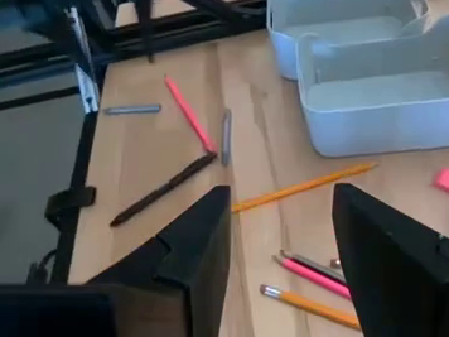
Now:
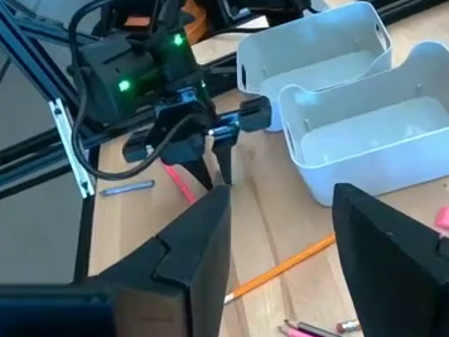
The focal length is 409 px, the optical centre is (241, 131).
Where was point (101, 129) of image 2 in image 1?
[112, 48]
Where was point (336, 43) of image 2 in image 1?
[363, 2]
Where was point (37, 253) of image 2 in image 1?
[11, 173]
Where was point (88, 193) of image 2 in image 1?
[92, 109]
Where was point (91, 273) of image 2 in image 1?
[88, 184]
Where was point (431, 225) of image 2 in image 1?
[432, 185]
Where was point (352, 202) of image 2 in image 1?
on the gripper
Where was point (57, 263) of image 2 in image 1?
[30, 186]
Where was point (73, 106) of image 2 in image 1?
[87, 19]
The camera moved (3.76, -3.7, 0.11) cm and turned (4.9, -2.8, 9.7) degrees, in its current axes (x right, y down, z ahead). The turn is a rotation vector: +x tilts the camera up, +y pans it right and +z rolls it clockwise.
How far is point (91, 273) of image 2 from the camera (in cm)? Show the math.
Same point in image 1: (88, 184)
Lens distortion: small
With the camera's turn undone = (88, 184) rotated by (-4.9, 2.8, -9.7) degrees = (122, 242)
Shift in x = 122 - 91 = 31 px
Pixels from centre = 122 - 241 = -119 px
Depth = (focal length × move right - pixels from centre × move ahead) / shift = (409 × 3.76 - (-119) × 0.11) / 31 = (1537.84 - (-13.09)) / 31 = 1550.93 / 31 = 50.0 cm
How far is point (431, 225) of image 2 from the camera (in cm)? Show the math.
Same point in image 1: (432, 185)
Lens distortion: small
With the camera's turn undone = (432, 185) rotated by (-4.9, 2.8, -9.7) degrees = (469, 187)
Shift in x = 469 - 431 = 38 px
Pixels from centre = 469 - 241 = 228 px
Depth = (focal length × move right - pixels from centre × move ahead) / shift = (409 × 3.76 - 228 × 0.11) / 38 = (1537.84 - 25.08) / 38 = 1512.76 / 38 = 39.8 cm
